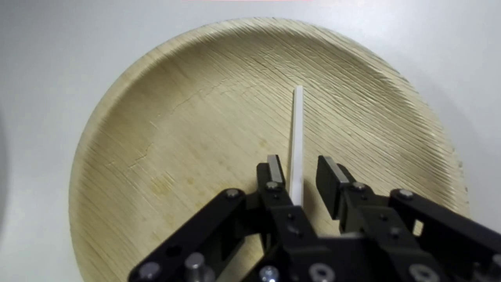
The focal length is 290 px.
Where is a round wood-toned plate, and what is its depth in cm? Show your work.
Position in the image: (190, 120)
Edge pixels: (72, 171), (423, 102)
Size in pixels = √((423 - 72)² + (171 - 102)²) = 358 px
Real size ≈ 22.4 cm
Depth = focal length · real size / size in pixels = 290 · 22.4 / 358 = 18.1 cm
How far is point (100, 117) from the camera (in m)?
0.181
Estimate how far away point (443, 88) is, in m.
0.204
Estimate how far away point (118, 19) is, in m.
0.225
